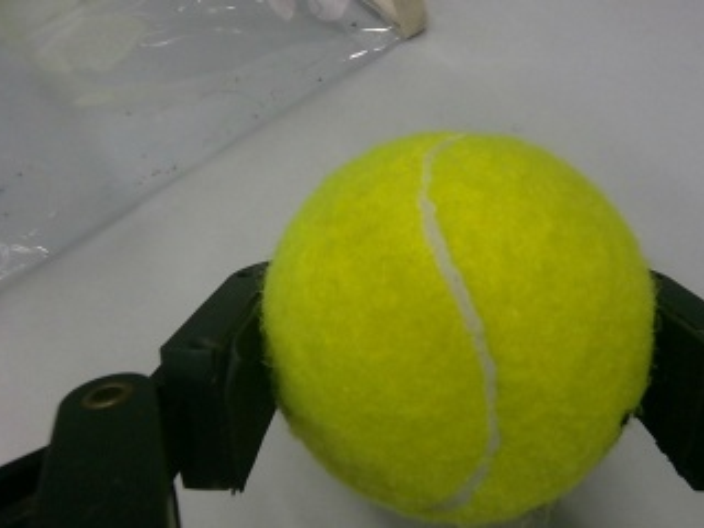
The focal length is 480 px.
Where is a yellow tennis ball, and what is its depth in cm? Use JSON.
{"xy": [458, 300], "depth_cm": 6.1}
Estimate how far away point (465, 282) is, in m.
0.061
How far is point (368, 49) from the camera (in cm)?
17.6
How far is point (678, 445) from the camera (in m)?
0.076
